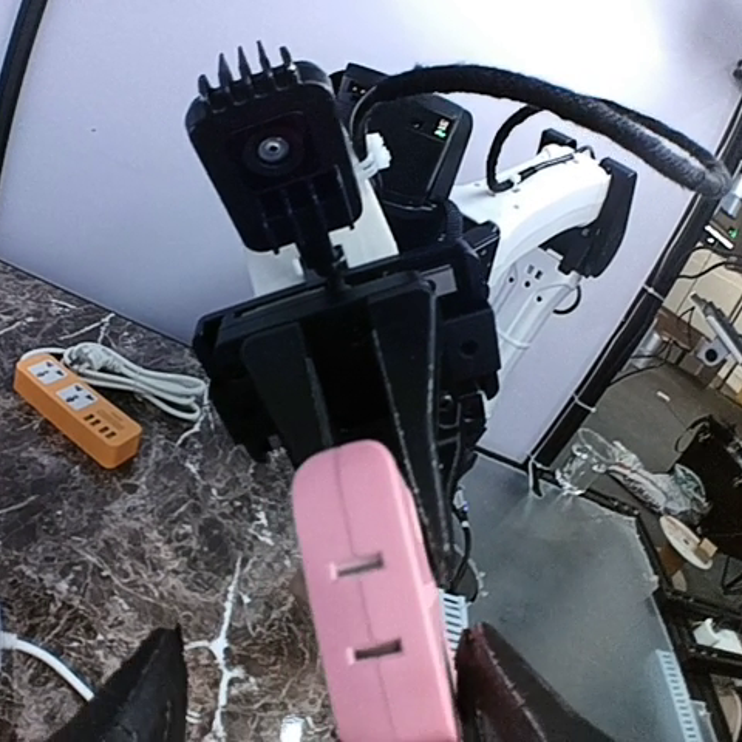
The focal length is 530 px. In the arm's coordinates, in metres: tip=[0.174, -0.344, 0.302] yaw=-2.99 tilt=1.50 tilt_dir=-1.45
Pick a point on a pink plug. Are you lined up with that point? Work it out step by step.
Pink plug: pixel (374, 595)
Going straight down, the gripper lands at: (327, 654)
Offset right in the image: about -0.005 m (measured parallel to the ground, though from here the point appears right of the landing spot)
Offset up in the image: about -0.008 m (measured parallel to the ground, though from here the point appears above the landing spot)
Image right, in the arm's axes = (cos(yaw), sin(yaw)) = (cos(-2.99), sin(-2.99)) = (-0.989, -0.151)
Image up, in the arm's axes = (-sin(yaw), cos(yaw)) = (0.151, -0.989)
Move = offset right * image right + offset up * image up = -0.005 * (-0.989, -0.151) + (-0.008) * (0.151, -0.989) = (0.004, 0.009) m
Goal = tip + move = (0.174, -0.344) + (0.004, 0.009) = (0.178, -0.335) m
Distance to move = sqrt(0.004^2 + 0.009^2) = 0.010 m
Lined up (within 0.02 m)? 0.010 < 0.02, so yes
